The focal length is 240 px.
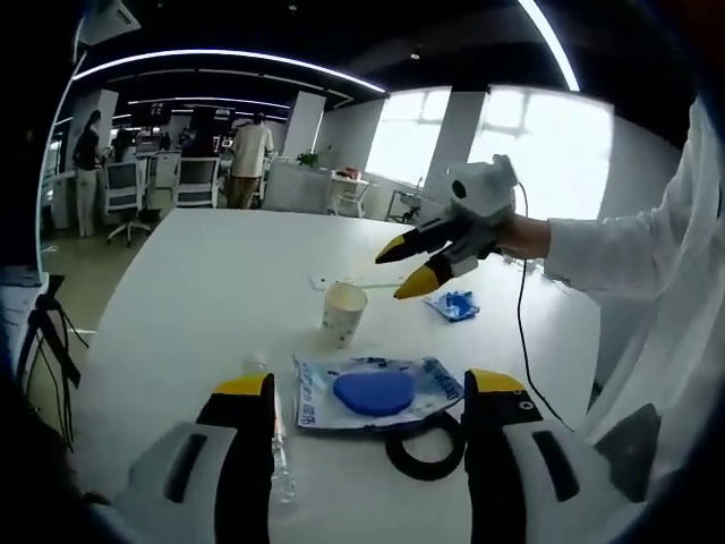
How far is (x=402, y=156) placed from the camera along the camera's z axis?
3723 millimetres

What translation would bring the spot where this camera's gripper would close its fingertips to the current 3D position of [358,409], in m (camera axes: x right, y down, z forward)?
(-0.010, 0.113, 0.120)

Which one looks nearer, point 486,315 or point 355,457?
point 355,457

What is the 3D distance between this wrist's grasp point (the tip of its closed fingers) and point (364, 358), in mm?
232

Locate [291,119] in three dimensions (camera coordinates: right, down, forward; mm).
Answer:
(-1833, -3538, 4620)

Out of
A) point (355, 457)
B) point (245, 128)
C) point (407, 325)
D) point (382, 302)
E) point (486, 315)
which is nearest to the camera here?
point (355, 457)

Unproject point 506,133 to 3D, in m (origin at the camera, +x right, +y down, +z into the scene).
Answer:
(1.640, -1.625, 2.156)

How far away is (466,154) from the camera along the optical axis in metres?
2.65

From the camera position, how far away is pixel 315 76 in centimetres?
376.1

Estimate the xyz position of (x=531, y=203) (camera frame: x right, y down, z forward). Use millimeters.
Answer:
(1723, -701, 2036)

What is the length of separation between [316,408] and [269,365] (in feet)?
0.31

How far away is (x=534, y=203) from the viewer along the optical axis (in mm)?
2014

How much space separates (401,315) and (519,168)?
258.7cm

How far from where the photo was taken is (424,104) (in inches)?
127.60

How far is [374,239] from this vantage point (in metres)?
0.92

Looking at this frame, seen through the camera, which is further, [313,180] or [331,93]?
[331,93]

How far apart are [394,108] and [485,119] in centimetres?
212.2

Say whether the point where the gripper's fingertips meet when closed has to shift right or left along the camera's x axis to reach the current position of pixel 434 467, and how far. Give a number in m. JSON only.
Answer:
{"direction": "right", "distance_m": 0.076}

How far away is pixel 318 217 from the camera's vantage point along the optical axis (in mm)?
1027

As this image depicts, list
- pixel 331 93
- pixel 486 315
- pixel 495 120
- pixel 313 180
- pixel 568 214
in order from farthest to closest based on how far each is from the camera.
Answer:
pixel 331 93, pixel 495 120, pixel 568 214, pixel 313 180, pixel 486 315

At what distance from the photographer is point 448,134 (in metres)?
2.85

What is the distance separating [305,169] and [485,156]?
2210 millimetres

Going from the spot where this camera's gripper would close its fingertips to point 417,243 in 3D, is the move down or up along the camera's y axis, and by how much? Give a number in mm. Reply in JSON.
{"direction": "up", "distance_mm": 84}

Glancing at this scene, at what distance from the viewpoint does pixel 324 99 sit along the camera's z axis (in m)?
4.73

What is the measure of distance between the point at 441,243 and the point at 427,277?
70 mm

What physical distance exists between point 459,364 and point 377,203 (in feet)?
13.13

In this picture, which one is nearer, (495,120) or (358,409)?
(358,409)
